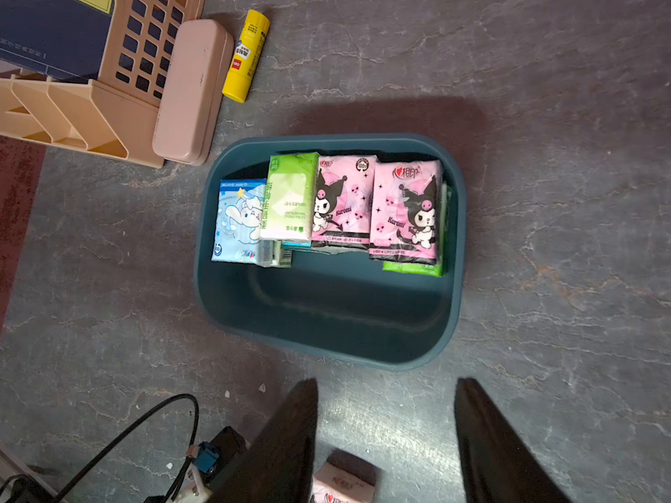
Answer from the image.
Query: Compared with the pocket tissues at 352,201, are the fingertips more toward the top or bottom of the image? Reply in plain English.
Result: The fingertips are closer to the bottom edge than the pocket tissues at 352,201.
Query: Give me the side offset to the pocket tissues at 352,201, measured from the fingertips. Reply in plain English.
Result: Around 2.6 cm to the left.
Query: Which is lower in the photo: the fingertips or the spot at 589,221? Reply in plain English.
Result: In the photo, the fingertips appear lower than the spot at 589,221.
